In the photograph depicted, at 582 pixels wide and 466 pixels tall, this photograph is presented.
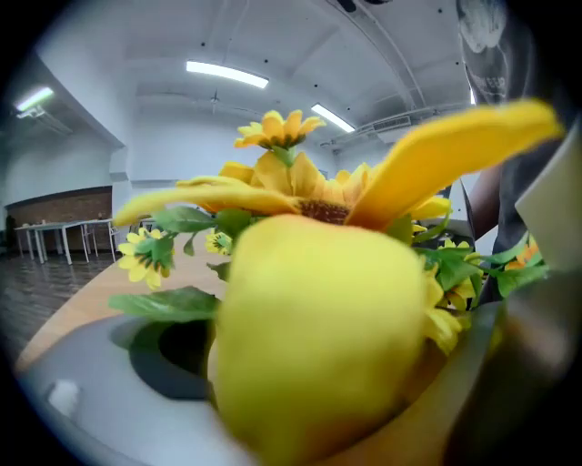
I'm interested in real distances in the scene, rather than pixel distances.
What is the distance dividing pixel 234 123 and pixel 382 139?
365.7 centimetres

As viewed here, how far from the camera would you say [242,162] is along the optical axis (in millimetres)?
2860

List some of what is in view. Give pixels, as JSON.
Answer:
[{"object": "blurred yellow bloom", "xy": [318, 347]}]

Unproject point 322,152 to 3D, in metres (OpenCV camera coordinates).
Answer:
(1.037, -2.522, 4.045)

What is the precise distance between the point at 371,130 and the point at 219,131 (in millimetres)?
3647

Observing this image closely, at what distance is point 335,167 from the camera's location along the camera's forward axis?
4.47 m

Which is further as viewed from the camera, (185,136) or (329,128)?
(329,128)

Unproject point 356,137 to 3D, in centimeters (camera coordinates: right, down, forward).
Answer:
(192.7, -271.0, 335.5)

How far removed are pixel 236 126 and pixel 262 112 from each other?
2.189 ft

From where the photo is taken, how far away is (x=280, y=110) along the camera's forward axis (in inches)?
103.02

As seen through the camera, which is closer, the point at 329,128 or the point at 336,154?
the point at 329,128

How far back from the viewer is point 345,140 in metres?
3.54

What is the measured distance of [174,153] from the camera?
6.717 ft

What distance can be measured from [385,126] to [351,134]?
3.730 feet

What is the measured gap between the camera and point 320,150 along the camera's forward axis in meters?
3.98

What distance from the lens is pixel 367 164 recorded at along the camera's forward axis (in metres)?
3.54

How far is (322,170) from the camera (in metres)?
4.16

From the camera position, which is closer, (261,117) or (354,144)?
(261,117)
